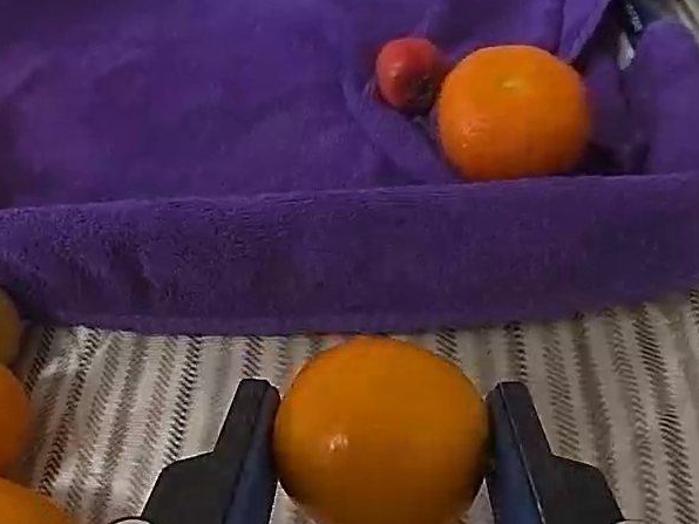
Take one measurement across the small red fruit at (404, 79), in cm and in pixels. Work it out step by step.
Actual size ~ 2.4 cm
Opposite edges: (392, 106), (424, 37)
Size in the image = sqrt((424 - 392)**2 + (106 - 37)**2) = 76 px
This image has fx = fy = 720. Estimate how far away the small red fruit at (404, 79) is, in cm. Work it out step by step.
Depth = focal length * actual size / size in the image = 720 * 2.4 / 76 = 22.7 cm
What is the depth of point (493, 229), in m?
0.153
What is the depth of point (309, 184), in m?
0.211
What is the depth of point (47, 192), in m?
0.226
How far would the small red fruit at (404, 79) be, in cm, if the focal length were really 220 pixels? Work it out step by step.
Depth = focal length * actual size / size in the image = 220 * 2.4 / 76 = 6.9 cm
